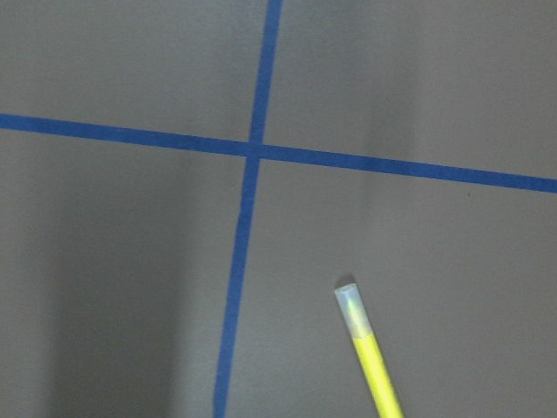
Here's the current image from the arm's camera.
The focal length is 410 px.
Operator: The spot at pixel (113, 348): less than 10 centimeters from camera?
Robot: no
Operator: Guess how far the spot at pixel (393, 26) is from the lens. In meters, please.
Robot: 0.292 meters
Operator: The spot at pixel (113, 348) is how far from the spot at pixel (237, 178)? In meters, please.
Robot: 0.147 meters
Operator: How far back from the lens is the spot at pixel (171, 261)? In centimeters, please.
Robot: 28.7 centimeters
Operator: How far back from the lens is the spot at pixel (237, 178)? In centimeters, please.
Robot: 28.8 centimeters
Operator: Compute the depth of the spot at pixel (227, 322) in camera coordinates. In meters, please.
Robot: 0.291 meters
